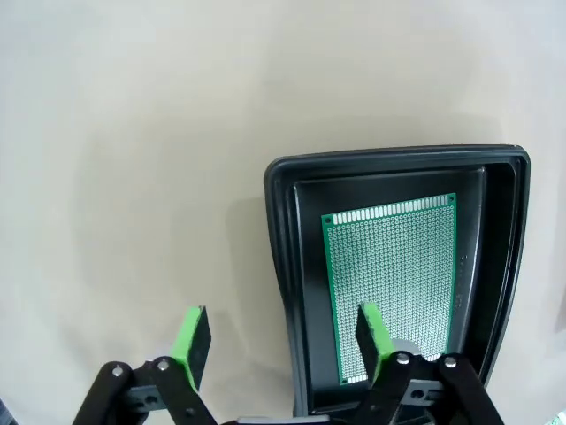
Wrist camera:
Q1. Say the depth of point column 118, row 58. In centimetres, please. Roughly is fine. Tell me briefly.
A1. Roughly 14 cm.

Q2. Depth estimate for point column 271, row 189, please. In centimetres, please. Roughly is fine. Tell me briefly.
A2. Looks like 13 cm.

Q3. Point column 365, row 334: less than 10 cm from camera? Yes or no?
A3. no

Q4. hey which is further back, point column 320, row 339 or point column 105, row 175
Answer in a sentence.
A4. My answer is point column 320, row 339.

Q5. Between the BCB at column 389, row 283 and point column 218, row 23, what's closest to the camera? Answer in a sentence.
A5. It looks like point column 218, row 23 is nearer.

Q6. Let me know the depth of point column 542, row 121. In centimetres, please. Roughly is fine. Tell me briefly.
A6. Close to 16 cm.

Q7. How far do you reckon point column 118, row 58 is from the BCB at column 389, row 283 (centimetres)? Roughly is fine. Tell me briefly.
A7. 20 cm

